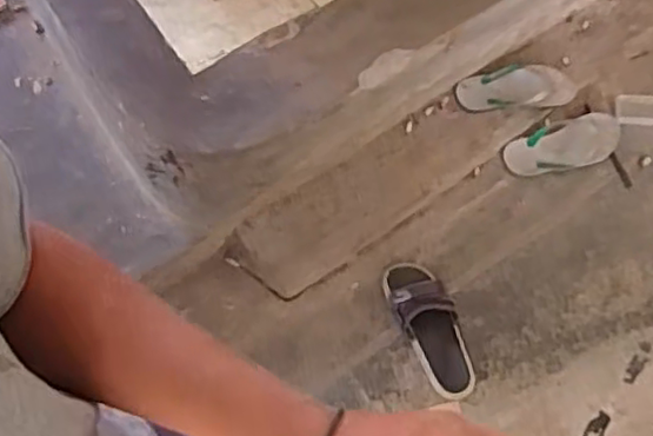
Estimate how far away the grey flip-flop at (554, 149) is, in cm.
154.0
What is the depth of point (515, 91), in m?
1.543
